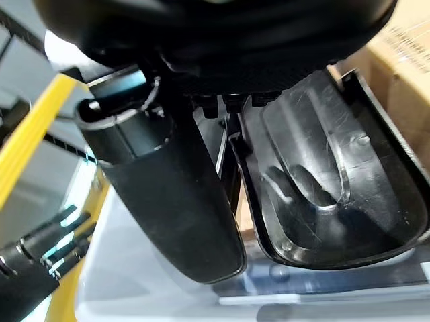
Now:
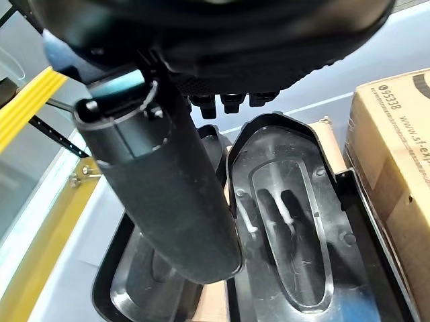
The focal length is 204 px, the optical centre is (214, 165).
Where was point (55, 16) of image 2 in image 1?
on the gripper
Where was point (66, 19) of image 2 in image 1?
on the gripper
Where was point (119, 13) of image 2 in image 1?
on the gripper
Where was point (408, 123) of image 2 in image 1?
hidden
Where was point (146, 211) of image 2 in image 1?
on the gripper
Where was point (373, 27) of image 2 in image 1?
on the gripper
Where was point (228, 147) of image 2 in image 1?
hidden
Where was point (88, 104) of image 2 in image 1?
on the gripper
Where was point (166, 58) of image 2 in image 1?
on the gripper
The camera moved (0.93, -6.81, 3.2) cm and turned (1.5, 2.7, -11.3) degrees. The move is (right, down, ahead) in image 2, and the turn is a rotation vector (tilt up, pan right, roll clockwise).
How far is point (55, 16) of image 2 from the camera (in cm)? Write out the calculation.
Same point in image 1: it moves with the camera, so can't triangulate
Estimated depth ≈ 4.5 cm
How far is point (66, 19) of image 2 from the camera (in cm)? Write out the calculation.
Same point in image 1: it moves with the camera, so can't triangulate
Estimated depth ≈ 4.5 cm
